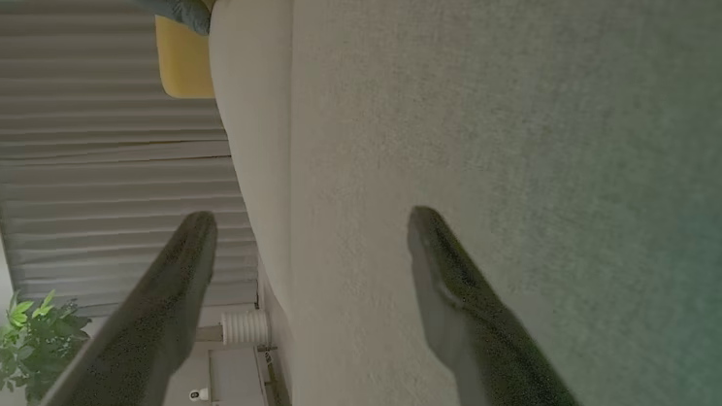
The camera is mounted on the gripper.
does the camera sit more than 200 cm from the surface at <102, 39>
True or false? true
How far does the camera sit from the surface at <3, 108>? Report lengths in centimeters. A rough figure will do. 330 cm
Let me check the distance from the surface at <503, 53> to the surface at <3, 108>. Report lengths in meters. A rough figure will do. 4.24 m
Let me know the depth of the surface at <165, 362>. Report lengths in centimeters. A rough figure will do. 8 cm
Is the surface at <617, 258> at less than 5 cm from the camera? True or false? false
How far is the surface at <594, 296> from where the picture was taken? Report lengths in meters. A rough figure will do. 0.12 m
